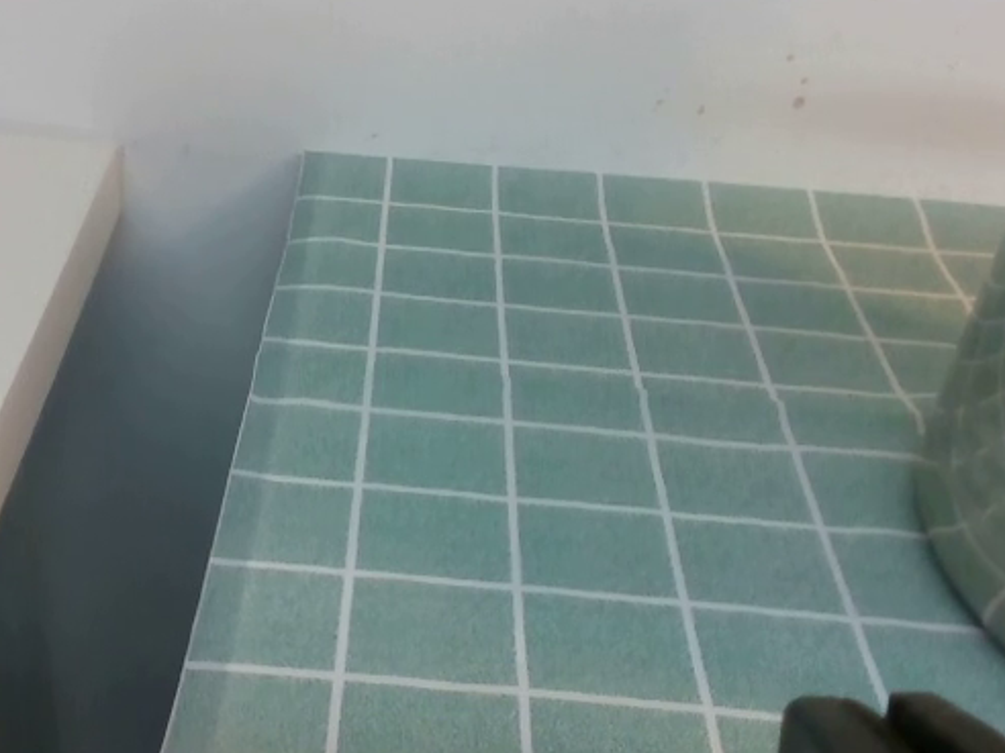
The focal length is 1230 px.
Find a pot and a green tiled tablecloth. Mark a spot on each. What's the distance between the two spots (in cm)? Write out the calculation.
Pot: pixel (1001, 462), depth ≈ 35.3 cm
Green tiled tablecloth: pixel (562, 482), depth ≈ 41.3 cm
Difference across the image ≈ 11.6 cm
Depth difference = 41.3 - 35.3 = 6.0 cm
Total distance = √(difference across the image² + depth difference²) = √(11.6² + 6.0²) = 13.1 cm
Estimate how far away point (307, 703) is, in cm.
33.1
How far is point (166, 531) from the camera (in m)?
0.74
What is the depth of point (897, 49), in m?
0.55
